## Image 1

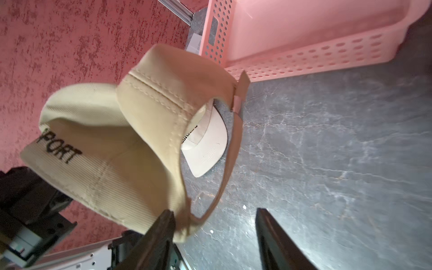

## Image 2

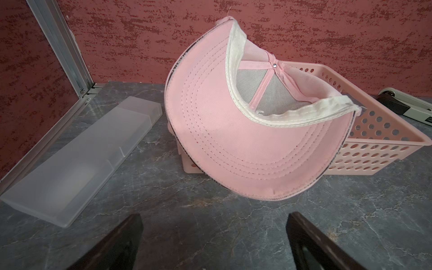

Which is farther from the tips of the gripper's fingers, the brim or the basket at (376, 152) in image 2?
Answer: the basket
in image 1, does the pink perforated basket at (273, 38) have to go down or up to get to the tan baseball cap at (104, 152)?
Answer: down
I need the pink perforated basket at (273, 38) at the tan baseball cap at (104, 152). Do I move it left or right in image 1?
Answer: left
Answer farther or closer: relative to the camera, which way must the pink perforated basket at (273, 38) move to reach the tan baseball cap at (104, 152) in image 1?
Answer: closer
